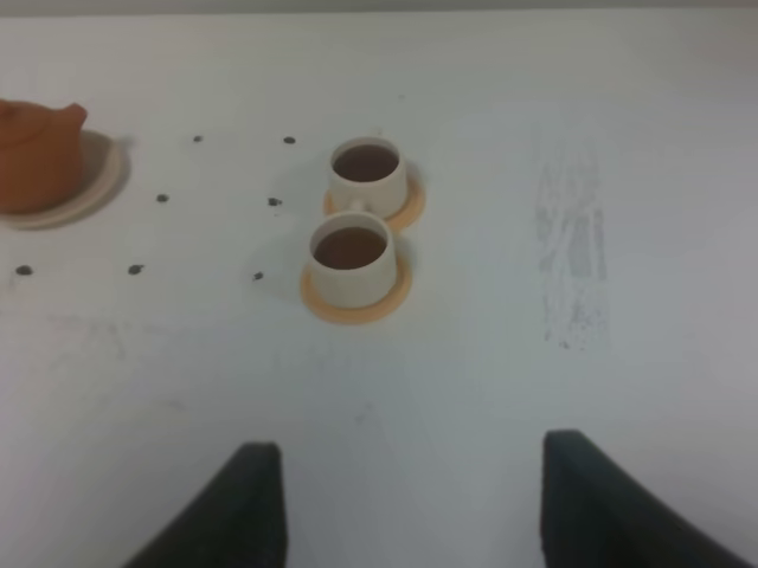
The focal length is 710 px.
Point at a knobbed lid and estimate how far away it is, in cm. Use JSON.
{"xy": [21, 118], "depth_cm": 49.9}
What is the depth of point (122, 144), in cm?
59.9
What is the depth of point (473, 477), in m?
0.377
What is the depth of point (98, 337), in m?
0.464
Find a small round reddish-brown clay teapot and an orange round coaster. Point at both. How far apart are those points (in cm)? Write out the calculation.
Small round reddish-brown clay teapot: at (40, 144), depth ≈ 49.4 cm
Orange round coaster: at (333, 314), depth ≈ 45.4 cm
Gap in the image plane ≈ 23.3 cm
Depth gap = 49.4 − 45.4 = 4.0 cm
Total distance = √(gap in the image plane² + depth gap²) = √(23.3² + 4.0²) = 23.6 cm
